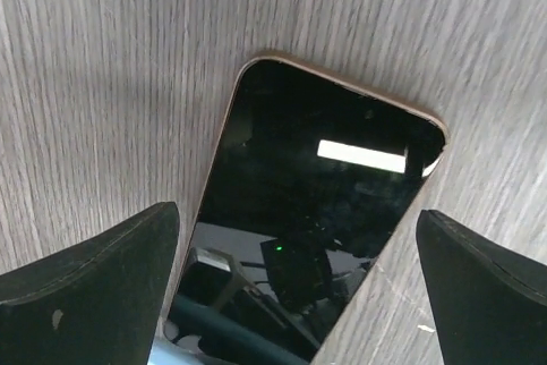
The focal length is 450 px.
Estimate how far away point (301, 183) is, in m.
0.170
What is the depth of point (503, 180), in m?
0.171
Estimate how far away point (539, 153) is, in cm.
16.4
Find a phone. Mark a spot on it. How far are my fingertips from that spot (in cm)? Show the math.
Where the fingertips would meet: pixel (295, 221), depth ≈ 14.9 cm
Phone: pixel (323, 159), depth ≈ 16.4 cm
Forward = object depth - fingertip depth = 16.4 - 14.9 = 1.5 cm
Right of the fingertips ≈ 1.0 cm
Down from the fingertips ≈ -2.1 cm
Total distance = √(forward² + right² + down²) = √(1.5² + 1.0² + (-2.1)²) = 2.8 cm
